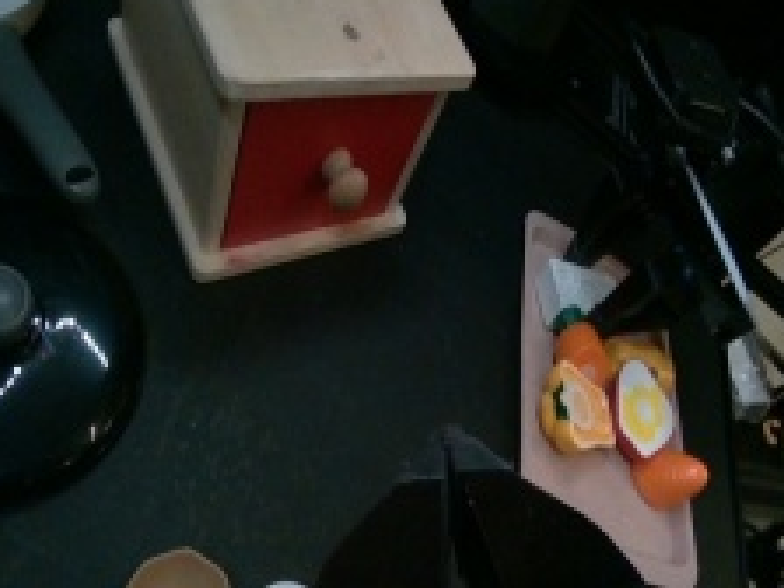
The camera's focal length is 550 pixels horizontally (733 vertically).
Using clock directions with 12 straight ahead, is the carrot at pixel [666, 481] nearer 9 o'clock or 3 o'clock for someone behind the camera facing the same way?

3 o'clock

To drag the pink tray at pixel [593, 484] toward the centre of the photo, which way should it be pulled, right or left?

left

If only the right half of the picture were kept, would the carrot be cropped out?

no

